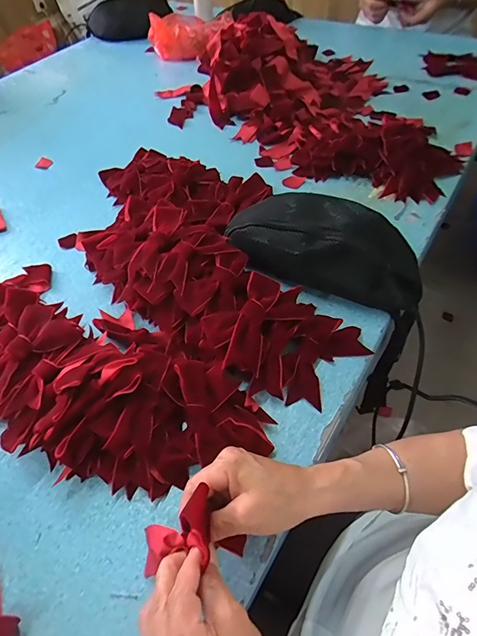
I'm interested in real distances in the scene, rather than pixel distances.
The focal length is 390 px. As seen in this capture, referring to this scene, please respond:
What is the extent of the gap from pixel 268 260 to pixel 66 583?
16.69 inches

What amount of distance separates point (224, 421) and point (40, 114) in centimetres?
95.1

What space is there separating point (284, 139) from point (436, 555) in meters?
0.710

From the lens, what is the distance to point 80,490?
0.408 metres

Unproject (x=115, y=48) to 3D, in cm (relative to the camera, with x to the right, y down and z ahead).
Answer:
(-37.6, -82.2, 119.4)

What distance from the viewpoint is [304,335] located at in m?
0.484

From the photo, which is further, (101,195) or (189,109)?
(189,109)

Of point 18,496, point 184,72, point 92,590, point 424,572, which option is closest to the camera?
point 424,572

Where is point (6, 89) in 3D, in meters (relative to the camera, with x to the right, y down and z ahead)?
(-0.616, -0.606, 1.042)

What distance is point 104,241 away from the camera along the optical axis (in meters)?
0.550

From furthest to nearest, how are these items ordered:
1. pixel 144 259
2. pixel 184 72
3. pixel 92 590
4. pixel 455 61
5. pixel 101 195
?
pixel 184 72, pixel 455 61, pixel 101 195, pixel 144 259, pixel 92 590

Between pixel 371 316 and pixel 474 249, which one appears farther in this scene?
pixel 474 249

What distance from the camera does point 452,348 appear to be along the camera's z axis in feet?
4.106

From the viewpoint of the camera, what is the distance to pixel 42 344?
0.451m

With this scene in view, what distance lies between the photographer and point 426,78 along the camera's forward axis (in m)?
0.882

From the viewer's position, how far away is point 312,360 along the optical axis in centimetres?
48.1

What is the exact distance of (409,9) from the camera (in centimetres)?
105.6

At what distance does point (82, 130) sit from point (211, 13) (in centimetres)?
70.2

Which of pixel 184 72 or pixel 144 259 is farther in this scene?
pixel 184 72

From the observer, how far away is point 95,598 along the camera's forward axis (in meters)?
0.351

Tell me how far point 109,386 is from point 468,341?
1.210 meters

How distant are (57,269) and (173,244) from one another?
0.229m

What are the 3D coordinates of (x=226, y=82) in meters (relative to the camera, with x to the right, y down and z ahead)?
(-0.026, -0.527, 0.877)
